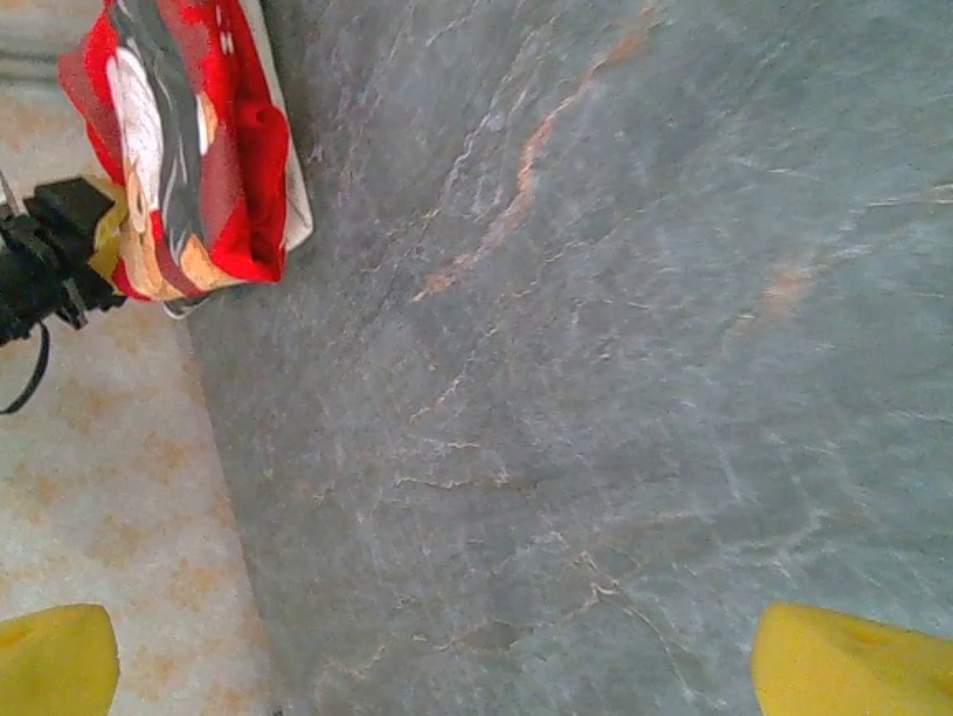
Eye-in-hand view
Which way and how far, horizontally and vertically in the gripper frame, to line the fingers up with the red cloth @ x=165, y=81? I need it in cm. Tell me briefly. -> You'd move 14.8 cm to the left and 7.1 cm up.
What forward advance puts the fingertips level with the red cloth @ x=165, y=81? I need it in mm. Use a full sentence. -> Along where the gripper points, the separation between its tips and the red cloth @ x=165, y=81 is 327 mm.
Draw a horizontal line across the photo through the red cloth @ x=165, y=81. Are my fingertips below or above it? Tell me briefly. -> In the photo, the fingertips are below the red cloth @ x=165, y=81.
